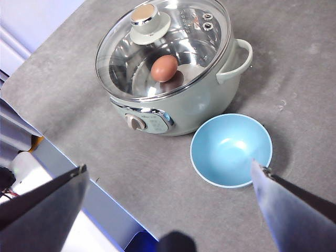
- How far off is the point at (199, 92) from whoever took this picture, in centimeters?
- 34.9 cm
- If I'm looking through this camera, how far away is the steamer at (178, 100), in centimeters?
- 34.5 cm
- Who is nearer to the camera, the egg at (164, 68) or the point at (326, 204)?
- The point at (326, 204)
